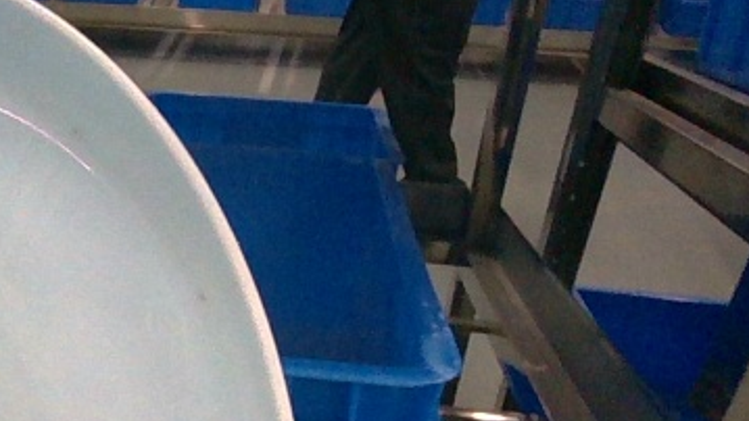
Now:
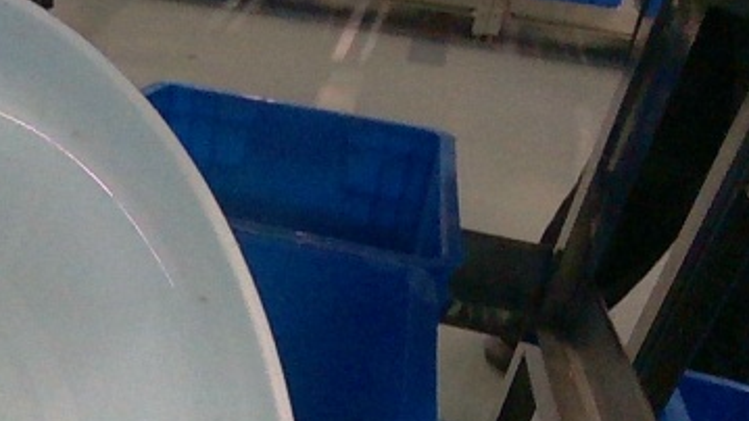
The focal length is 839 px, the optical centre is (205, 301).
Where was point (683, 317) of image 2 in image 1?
[569, 224]
